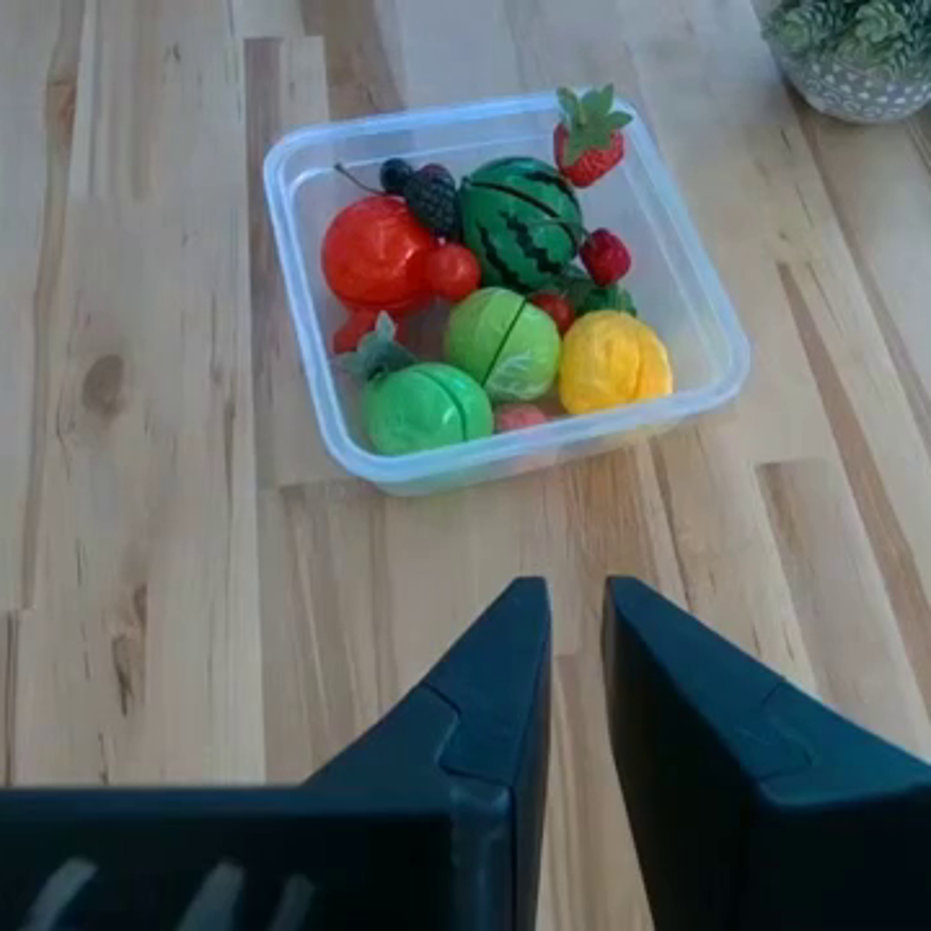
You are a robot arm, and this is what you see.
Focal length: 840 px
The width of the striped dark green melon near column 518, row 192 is 2 inches.
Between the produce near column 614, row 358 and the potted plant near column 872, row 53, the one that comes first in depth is the produce.
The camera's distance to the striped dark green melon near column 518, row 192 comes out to 15 inches.
